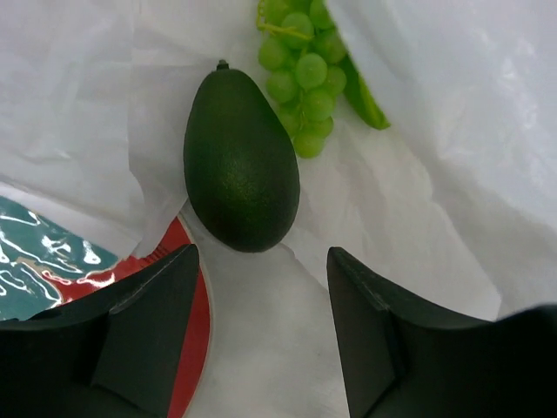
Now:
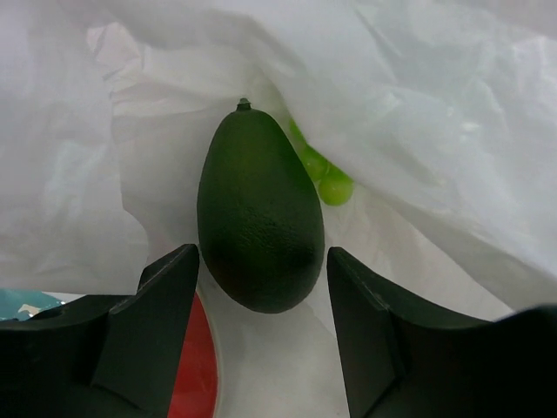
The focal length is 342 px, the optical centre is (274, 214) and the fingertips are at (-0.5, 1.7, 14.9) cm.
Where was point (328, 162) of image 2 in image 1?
[302, 118]
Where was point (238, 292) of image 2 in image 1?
[223, 235]
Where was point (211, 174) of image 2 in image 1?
[195, 130]
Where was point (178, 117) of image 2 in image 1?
[163, 71]
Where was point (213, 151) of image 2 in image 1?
[197, 107]
